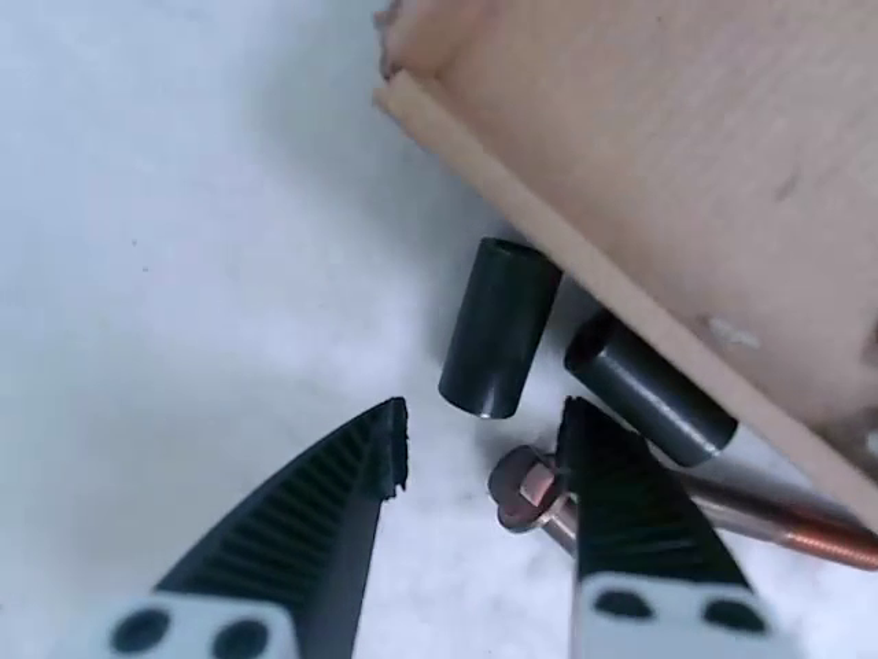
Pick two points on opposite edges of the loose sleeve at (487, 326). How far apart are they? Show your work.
Real size ≈ 2.0 cm
Endpoints: (457, 316), (538, 343)
Size in pixels = √((538 − 457)² + (343 − 316)²) = 85 px
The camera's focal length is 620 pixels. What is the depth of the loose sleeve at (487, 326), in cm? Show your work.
Distance = focal length × real size ÷ size in pixels = 620 × 2.0 ÷ 85 = 14.6 cm
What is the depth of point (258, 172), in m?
0.150
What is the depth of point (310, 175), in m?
0.150
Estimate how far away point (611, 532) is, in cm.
8.8
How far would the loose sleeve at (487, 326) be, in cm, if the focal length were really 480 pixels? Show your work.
Distance = focal length × real size ÷ size in pixels = 480 × 2.0 ÷ 85 = 11.3 cm
